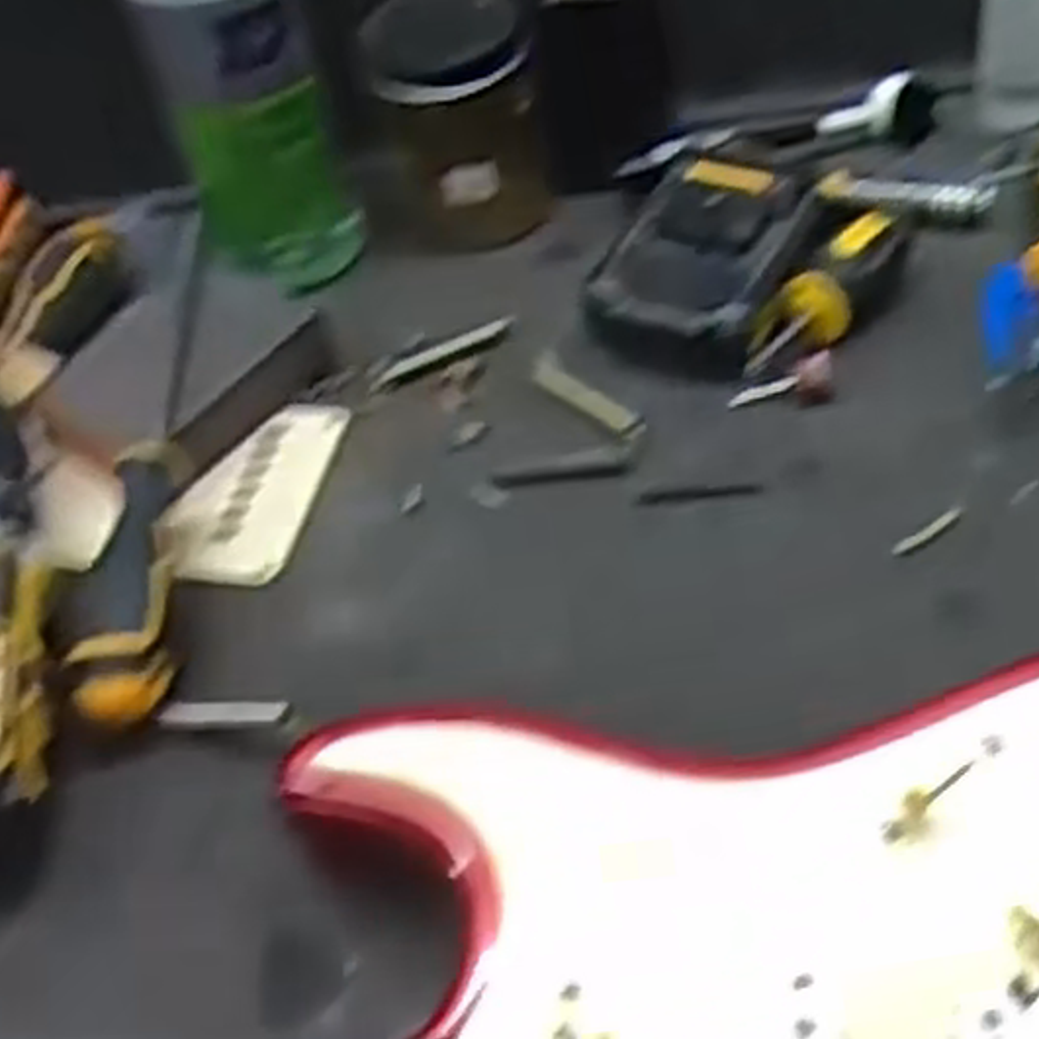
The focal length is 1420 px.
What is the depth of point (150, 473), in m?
0.526
